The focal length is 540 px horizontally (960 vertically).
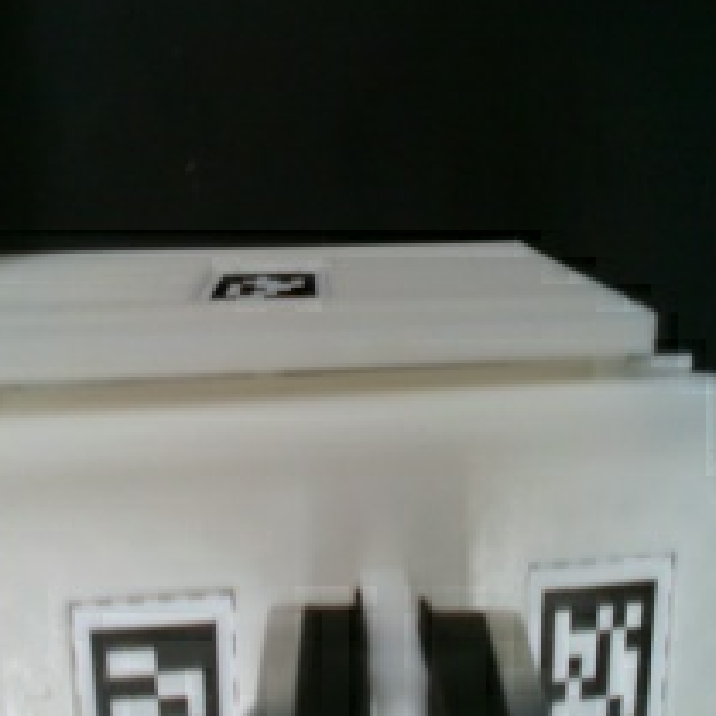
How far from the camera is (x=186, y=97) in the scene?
0.132 m

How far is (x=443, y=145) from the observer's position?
13.9 centimetres

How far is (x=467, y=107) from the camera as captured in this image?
139 millimetres

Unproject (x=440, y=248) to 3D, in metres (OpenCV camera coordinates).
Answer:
(0.021, -0.016, 0.141)

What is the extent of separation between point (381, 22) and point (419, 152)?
0.80 inches

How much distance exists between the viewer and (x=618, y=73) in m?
0.141

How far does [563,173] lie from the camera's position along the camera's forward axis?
143mm

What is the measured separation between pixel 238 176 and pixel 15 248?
0.179 feet

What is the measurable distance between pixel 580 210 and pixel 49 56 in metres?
0.134

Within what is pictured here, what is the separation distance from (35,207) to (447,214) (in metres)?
0.102

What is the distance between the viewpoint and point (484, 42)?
0.449 feet

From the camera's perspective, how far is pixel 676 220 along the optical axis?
0.484 feet

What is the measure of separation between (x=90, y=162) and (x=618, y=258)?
0.136 metres

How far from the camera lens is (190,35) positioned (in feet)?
0.426

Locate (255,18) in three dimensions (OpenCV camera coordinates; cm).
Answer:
(-2.5, -4.6, 13.1)

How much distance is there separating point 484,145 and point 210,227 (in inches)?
2.79

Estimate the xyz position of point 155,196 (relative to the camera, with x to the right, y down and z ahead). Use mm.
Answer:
(-50, -22, 134)

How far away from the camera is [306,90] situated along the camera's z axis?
0.440 ft
